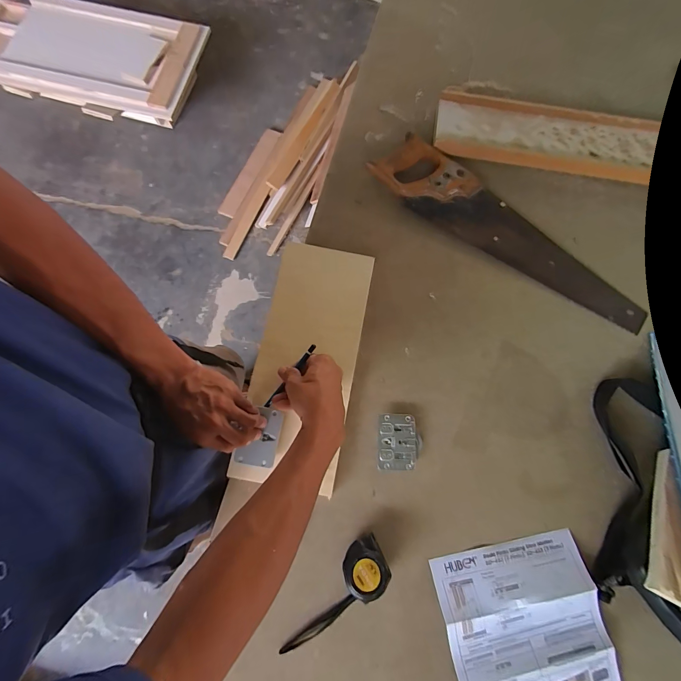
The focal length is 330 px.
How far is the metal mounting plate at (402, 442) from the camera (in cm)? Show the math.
Endpoints: (399, 413), (399, 470)
True size: about 8.6 cm
Size in the image = 470 - 413 = 57 px
Depth = focal length * true size / size in the image = 330 * 8.6 / 57 = 49.8 cm
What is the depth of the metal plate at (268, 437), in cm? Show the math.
Endpoints: (264, 407), (251, 466)
True size: about 8.5 cm
Size in the image = sqrt((264 - 251)^2 + (466 - 407)^2) = 60 px
Depth = focal length * true size / size in the image = 330 * 8.5 / 60 = 46.8 cm
